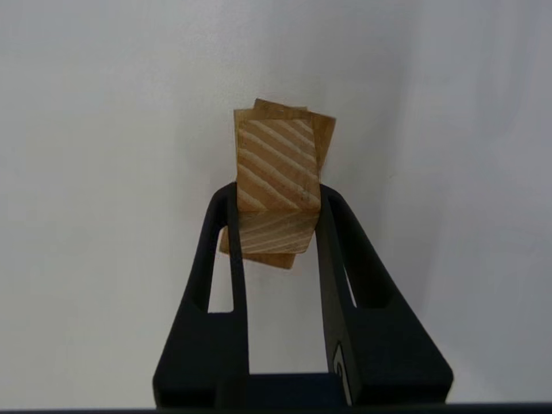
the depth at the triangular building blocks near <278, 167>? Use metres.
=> 0.120 metres
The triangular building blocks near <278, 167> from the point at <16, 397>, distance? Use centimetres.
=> 22.5 centimetres
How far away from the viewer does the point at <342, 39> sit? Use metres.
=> 0.167 metres
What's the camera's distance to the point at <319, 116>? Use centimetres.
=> 17.2 centimetres
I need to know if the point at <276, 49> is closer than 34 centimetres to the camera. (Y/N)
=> Y
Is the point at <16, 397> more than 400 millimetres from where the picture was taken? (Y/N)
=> N
